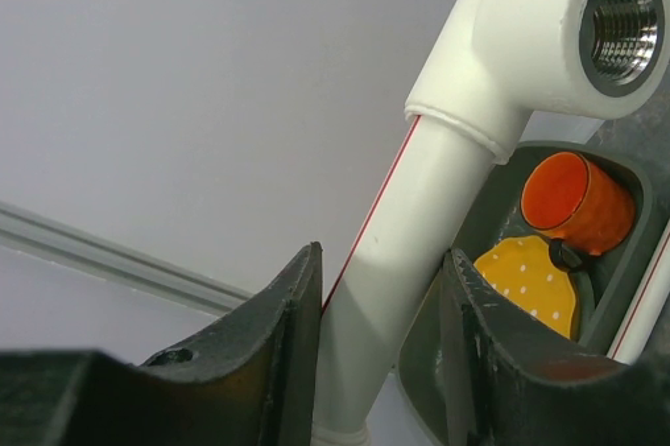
TCP to the white pipe at (633, 335) along tool axis ... 117 mm
the white pipe at (633, 335) left or right of hand ... Right
